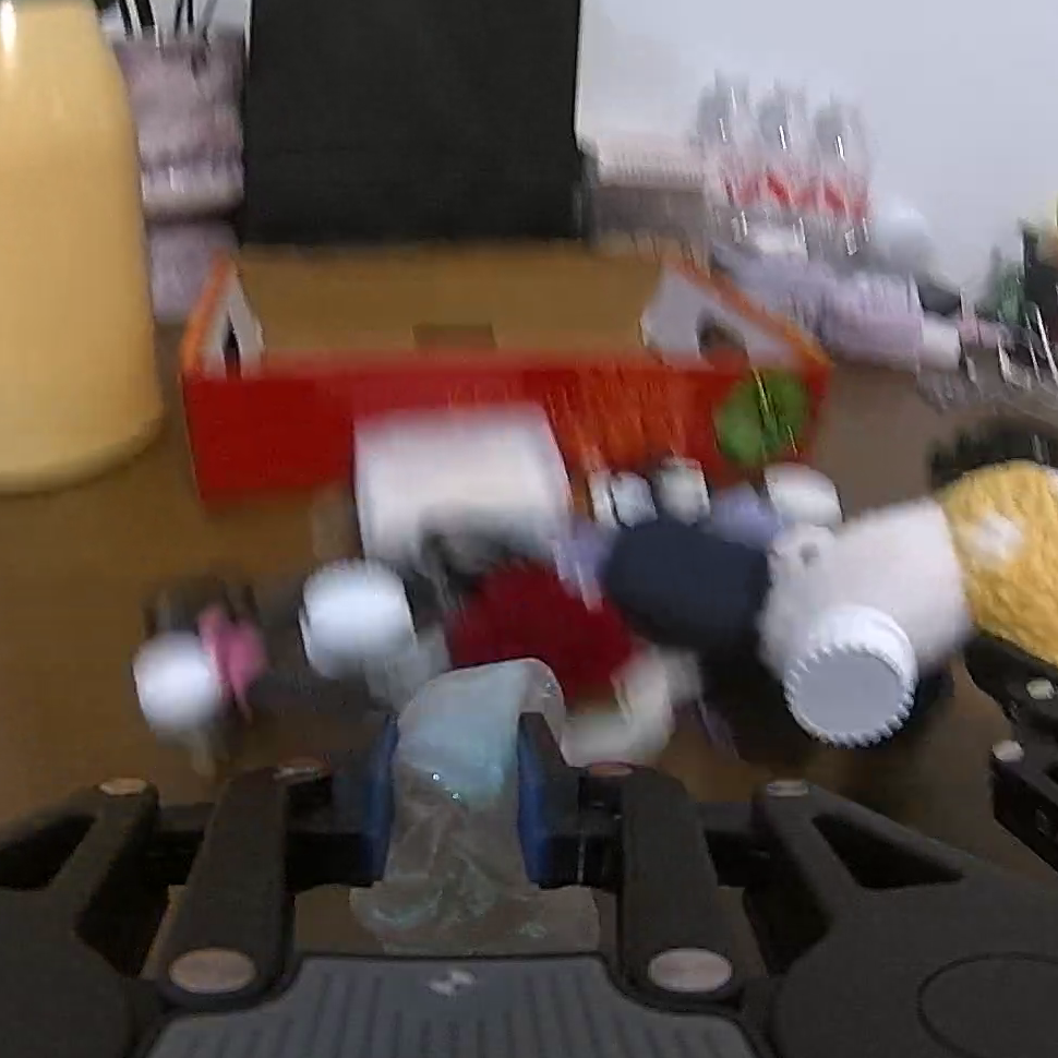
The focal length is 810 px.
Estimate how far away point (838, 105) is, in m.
0.62
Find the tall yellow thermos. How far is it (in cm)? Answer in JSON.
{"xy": [28, 247], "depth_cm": 32.4}
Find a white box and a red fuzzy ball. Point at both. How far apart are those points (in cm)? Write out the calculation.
White box: at (454, 481), depth ≈ 31.2 cm
Red fuzzy ball: at (541, 628), depth ≈ 23.7 cm
Difference across the image ≈ 5.5 cm
Depth difference = 31.2 − 23.7 = 7.5 cm
Distance = √(difference across the image² + depth difference²) = √(5.5² + 7.5²) = 9.3 cm
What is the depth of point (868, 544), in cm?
22.1
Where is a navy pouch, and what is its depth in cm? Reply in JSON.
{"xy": [683, 585], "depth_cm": 26.8}
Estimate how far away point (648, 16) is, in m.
0.59
